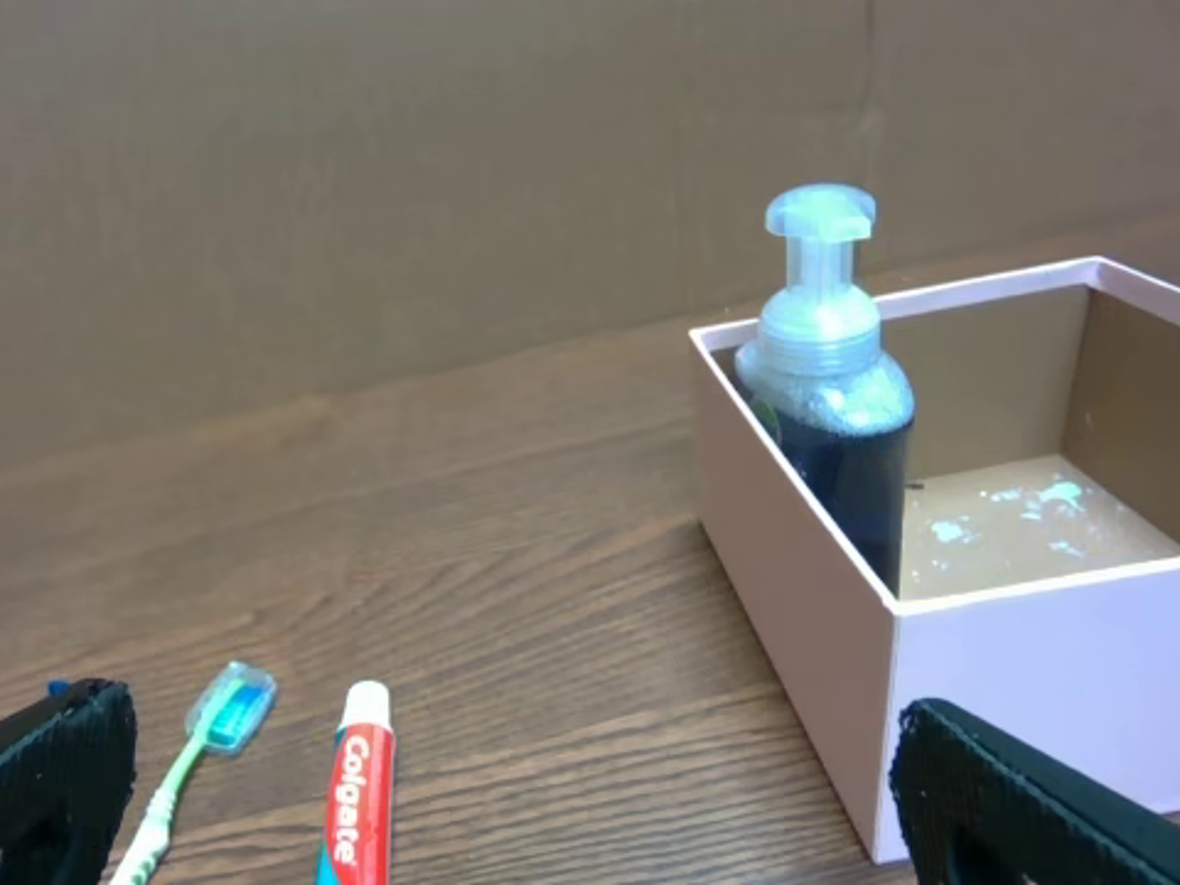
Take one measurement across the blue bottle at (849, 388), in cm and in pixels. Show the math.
Physical size ≈ 5.3 cm
Edges: (754, 407), (906, 377)
Apparent size = √((906 − 754)² + (407 − 377)²) = 155 px
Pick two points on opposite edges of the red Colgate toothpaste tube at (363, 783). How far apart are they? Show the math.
Physical size ≈ 2.1 cm
Edges: (330, 781), (392, 786)
Apparent size = √((392 − 330)² + (786 − 781)²) = 62 px
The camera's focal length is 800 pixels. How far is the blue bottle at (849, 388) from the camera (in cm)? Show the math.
Distance = focal length × physical size ÷ apparent size = 800 × 5.3 ÷ 155 = 27.4 cm
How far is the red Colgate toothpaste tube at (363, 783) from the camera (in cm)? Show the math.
Distance = focal length × physical size ÷ apparent size = 800 × 2.1 ÷ 62 = 27.1 cm
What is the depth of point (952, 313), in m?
0.341
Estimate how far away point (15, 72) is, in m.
0.477
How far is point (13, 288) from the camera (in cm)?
53.7
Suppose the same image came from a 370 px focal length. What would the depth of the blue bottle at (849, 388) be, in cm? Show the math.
Distance = focal length × physical size ÷ apparent size = 370 × 5.3 ÷ 155 = 12.7 cm
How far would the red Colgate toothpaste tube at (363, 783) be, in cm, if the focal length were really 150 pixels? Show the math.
Distance = focal length × physical size ÷ apparent size = 150 × 2.1 ÷ 62 = 5.1 cm
